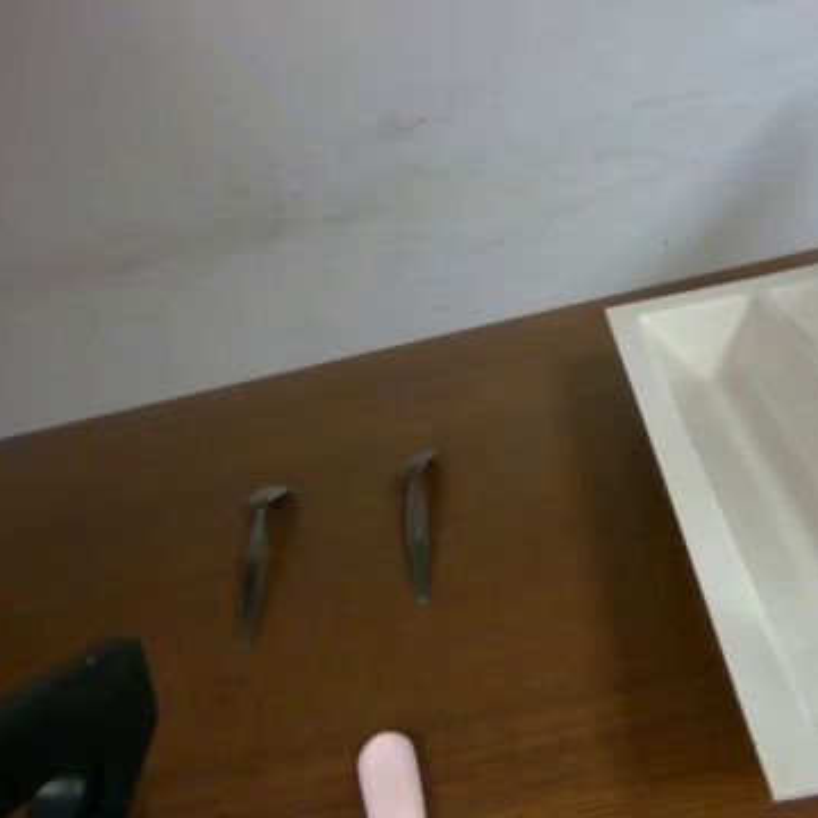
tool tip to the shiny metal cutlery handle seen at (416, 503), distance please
Roughly 33.6 cm.
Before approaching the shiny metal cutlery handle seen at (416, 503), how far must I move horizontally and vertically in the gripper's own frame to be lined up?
5.2 cm left, then 16.3 cm down.
